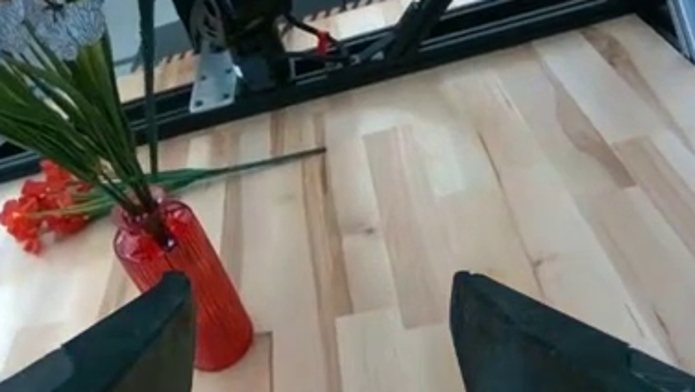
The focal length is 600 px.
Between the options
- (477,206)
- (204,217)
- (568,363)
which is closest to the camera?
(568,363)

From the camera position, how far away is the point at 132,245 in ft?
1.049

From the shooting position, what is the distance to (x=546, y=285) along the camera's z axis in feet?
1.289

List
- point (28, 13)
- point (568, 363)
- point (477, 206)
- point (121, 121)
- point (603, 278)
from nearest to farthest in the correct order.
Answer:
point (568, 363)
point (28, 13)
point (121, 121)
point (603, 278)
point (477, 206)

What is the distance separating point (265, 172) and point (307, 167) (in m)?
0.041

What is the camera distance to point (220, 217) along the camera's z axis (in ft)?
1.678

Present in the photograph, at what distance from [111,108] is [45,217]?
0.317 meters

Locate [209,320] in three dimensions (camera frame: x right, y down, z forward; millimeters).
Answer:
(-84, 75, 355)

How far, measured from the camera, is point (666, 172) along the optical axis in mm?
442

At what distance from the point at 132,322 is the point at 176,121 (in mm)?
568

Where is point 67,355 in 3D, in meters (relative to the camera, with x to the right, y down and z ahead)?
(-0.034, 0.020, 0.069)

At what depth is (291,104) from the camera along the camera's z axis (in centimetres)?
61.9

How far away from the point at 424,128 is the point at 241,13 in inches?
7.74

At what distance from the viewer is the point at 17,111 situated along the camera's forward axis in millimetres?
239

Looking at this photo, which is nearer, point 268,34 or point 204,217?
point 204,217

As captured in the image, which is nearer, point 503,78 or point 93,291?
point 93,291

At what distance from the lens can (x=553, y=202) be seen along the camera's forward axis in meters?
0.444

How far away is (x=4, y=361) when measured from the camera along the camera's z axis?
1.434 ft

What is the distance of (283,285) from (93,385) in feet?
1.242

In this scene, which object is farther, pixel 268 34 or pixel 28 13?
pixel 268 34

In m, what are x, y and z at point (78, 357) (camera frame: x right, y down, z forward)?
(-0.033, 0.020, 0.069)

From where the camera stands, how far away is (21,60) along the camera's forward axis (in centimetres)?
21.9

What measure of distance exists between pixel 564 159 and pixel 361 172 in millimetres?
157
